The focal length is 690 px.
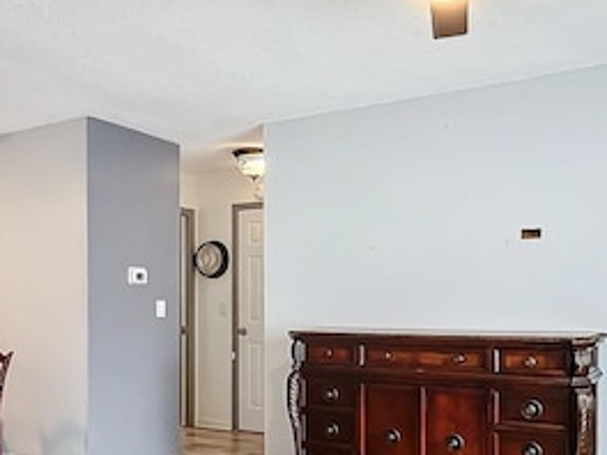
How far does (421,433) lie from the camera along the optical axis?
3.57 metres

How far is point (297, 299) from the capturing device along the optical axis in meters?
4.76

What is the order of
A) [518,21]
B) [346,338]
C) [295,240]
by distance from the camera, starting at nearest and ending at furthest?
[518,21], [346,338], [295,240]

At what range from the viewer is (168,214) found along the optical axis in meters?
5.54

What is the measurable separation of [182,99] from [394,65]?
140cm

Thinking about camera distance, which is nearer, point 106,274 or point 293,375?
point 293,375

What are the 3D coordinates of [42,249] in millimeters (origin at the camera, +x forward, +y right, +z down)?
(5059, -1858, 189)

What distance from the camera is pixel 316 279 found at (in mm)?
4695

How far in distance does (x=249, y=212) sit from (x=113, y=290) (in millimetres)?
2044

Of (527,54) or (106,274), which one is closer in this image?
(527,54)

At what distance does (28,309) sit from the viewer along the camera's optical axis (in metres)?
5.11

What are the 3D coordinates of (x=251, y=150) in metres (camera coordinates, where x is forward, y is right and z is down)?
(5.72, -0.40, -0.58)

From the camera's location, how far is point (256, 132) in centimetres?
533

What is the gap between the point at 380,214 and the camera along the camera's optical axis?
4469mm

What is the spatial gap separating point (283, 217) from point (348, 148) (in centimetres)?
65

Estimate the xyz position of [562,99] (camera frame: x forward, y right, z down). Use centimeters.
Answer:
(392, 144, -68)

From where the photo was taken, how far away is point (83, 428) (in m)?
4.68

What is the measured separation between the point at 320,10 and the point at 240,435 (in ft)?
13.9

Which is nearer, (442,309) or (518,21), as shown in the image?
(518,21)

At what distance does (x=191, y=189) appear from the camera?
7075mm

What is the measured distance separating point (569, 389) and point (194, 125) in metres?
3.19

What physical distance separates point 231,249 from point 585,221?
3.77 m

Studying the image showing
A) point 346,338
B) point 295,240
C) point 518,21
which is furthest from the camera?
point 295,240
